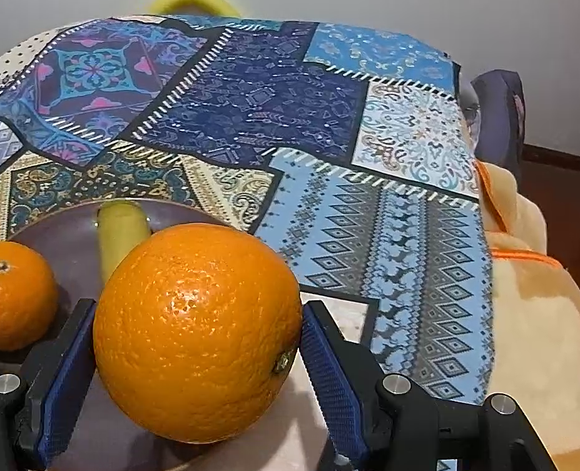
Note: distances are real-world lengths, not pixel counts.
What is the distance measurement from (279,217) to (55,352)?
0.219 m

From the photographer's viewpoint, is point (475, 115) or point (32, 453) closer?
point (32, 453)

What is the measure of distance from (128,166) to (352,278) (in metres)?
0.209

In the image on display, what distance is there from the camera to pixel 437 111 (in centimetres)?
37.9

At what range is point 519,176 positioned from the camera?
119.8 cm

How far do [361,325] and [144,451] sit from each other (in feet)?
0.443

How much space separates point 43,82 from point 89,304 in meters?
0.360

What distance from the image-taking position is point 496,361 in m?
0.206

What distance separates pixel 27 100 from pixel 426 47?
478mm

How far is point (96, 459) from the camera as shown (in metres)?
0.137

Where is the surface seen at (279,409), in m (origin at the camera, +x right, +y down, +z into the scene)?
(-0.001, 0.088, 0.183)

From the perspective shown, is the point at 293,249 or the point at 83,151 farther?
the point at 83,151

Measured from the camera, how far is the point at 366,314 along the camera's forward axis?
22.7 cm

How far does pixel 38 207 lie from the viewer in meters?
0.261

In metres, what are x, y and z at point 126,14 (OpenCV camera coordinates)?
(-0.507, -0.738, 1.046)

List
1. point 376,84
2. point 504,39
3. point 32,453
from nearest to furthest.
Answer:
point 32,453
point 376,84
point 504,39

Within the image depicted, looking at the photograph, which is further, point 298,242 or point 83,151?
point 83,151

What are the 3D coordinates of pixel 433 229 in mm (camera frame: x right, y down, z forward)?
(110, -3, 282)

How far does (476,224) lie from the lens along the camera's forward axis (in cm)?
29.3

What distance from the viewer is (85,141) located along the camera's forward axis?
324 mm

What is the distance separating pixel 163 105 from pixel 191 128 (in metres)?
0.055

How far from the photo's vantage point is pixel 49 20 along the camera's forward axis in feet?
3.335

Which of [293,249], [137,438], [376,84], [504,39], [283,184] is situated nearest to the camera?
[137,438]
